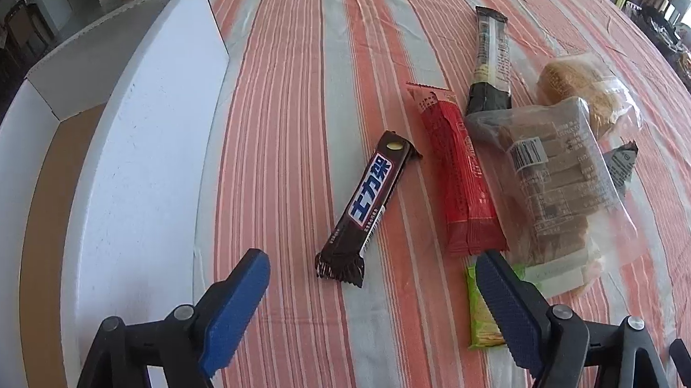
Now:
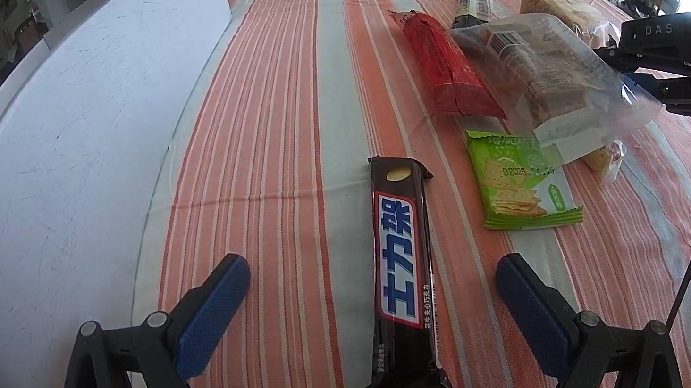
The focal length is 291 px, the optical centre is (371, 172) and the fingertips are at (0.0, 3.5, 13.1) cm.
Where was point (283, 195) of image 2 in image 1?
[313, 321]
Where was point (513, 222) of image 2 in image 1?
[490, 347]
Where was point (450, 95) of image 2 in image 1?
[463, 233]
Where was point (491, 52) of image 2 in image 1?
[509, 158]
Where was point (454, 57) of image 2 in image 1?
[472, 181]
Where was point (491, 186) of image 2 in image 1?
[478, 320]
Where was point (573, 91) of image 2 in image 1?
[574, 230]
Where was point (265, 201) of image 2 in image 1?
[298, 325]
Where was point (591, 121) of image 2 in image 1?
[580, 262]
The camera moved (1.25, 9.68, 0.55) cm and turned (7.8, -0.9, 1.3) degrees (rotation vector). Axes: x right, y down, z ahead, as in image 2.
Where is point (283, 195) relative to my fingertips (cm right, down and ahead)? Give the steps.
In image 1: (313, 321)
Lens distortion: too large to triangulate
Depth ≈ 13.3 cm
Right of the camera = (x − centre x) × depth ÷ focal length = (283 − 371) × 13.3 ÷ 291 = -4.0 cm
Down from the camera = (y − centre y) × depth ÷ focal length = (195 − 172) × 13.3 ÷ 291 = 1.1 cm
Offset = (right, down, depth) − fingertips = (-4.0, 1.1, 13.3) − (0.0, 3.5, 13.1) = (-4.0, -2.4, 0.2) cm
If I closed now, would that point be between the fingertips? no
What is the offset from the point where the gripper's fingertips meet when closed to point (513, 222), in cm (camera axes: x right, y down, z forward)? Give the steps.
In image 1: (490, 347)
Lens distortion: too large to triangulate
Depth ≈ 11.6 cm
Right of the camera ≈ 6.3 cm
Down from the camera ≈ 2.2 cm
Offset = (right, down, depth) − fingertips = (6.3, 2.2, 11.6) − (0.0, 3.5, 13.1) = (6.3, -1.3, -1.5) cm
If I closed now, would that point be between the fingertips? no
